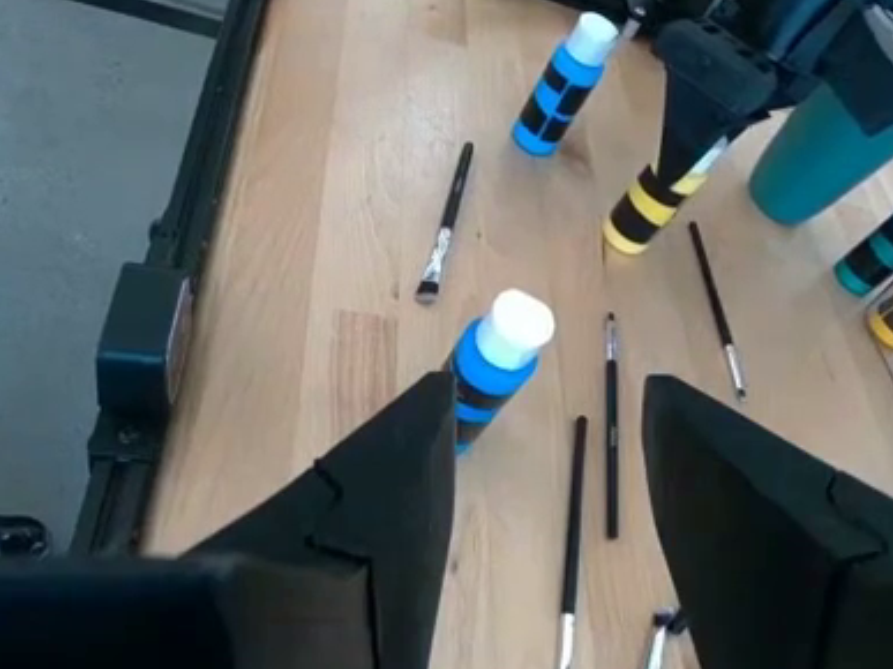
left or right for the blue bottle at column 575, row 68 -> right
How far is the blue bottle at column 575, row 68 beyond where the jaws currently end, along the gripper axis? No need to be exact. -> 393 mm
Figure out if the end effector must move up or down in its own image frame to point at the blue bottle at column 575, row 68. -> up
